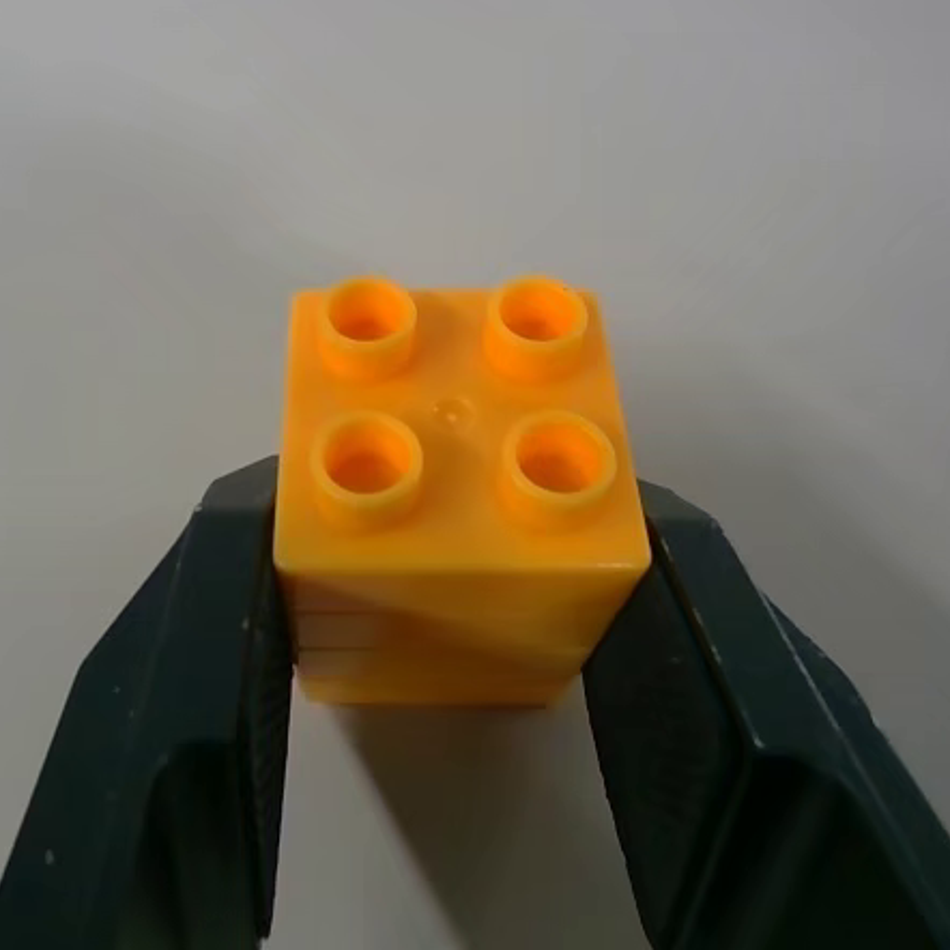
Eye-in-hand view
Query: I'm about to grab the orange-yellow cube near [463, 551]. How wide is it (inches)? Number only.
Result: 1.2
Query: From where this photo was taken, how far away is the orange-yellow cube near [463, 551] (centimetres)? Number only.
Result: 7.0
